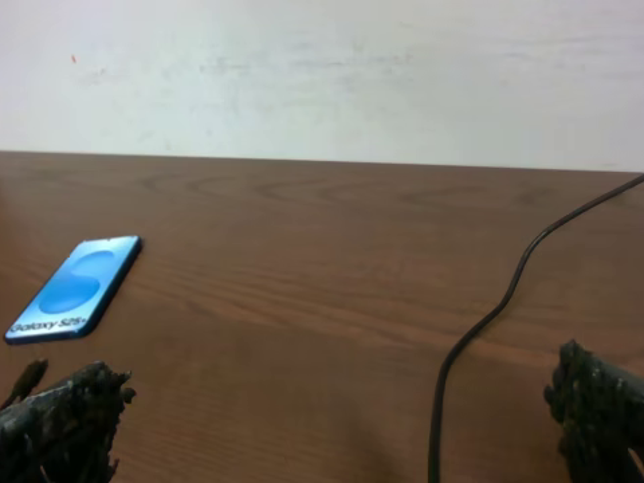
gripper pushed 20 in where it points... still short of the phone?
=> Nope
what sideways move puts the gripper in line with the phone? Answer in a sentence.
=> The left/right gap between the gripper fingers and the phone measures 9.2 in to the left.
